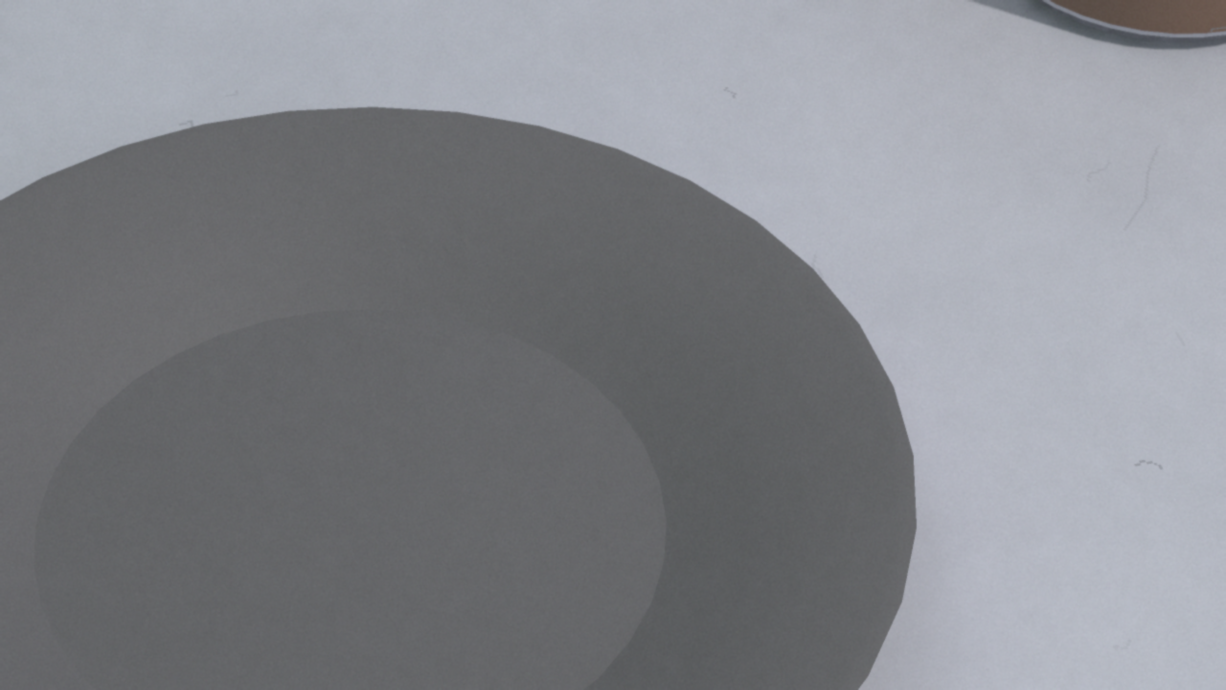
Give me the depth of the surface at x=857, y=468. Roughly is fine.
approximately 0.40 meters
Which one is deeper in the image, the surface at x=43, y=367 or the surface at x=1086, y=10?
the surface at x=1086, y=10
i need the depth for the surface at x=401, y=434
Roughly is fine.
approximately 0.42 meters
I'm wondering how far the surface at x=1223, y=225 is from the surface at x=741, y=595. Roughly is fine.
approximately 0.15 meters
Tell me how far into the scene the surface at x=678, y=626 sits, measured from the camera. Roughly is fine.
approximately 0.39 meters
What distance is the surface at x=741, y=595 from the camera at? Roughly is fine.
approximately 0.39 meters
What's the camera depth reading for the surface at x=1223, y=225? Roughly is fine.
approximately 0.47 meters
Distance from the surface at x=678, y=626 to the surface at x=401, y=434? Roughly is fine.
approximately 0.06 meters
